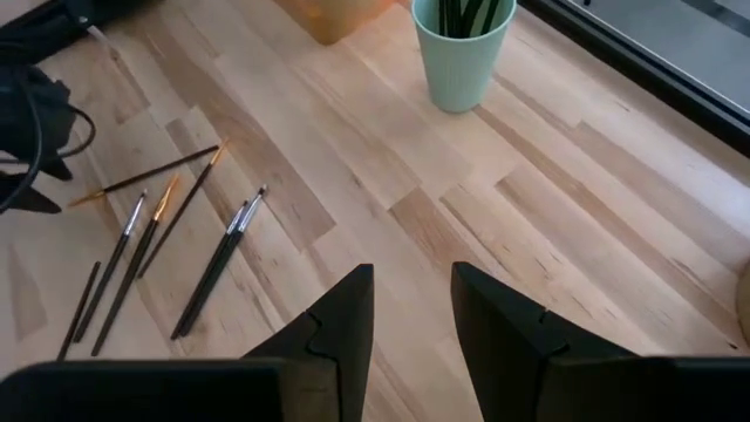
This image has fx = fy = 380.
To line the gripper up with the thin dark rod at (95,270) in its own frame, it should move 29 cm to the left and 13 cm down.
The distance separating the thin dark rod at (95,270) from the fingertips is 39 cm.
